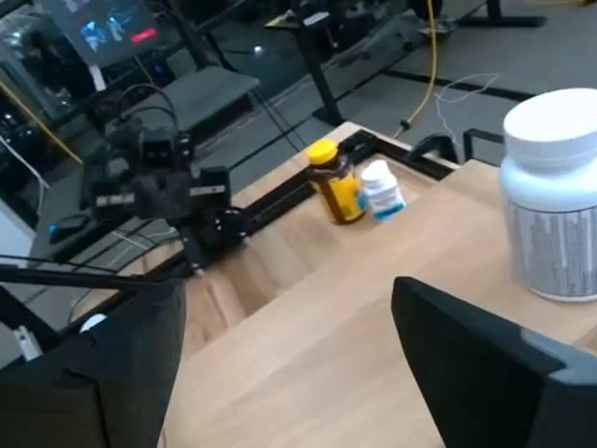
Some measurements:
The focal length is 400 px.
so is the small white round bottle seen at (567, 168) within 40 centimetres of the fingertips in a straight line or what?
Yes
If the gripper were moved 5 centimetres forward, would its fingertips pass beyond the white cap seen at (562, 125)?
No
In this photo, is the white cap seen at (562, 125) on the left or the right side of the gripper?
Right
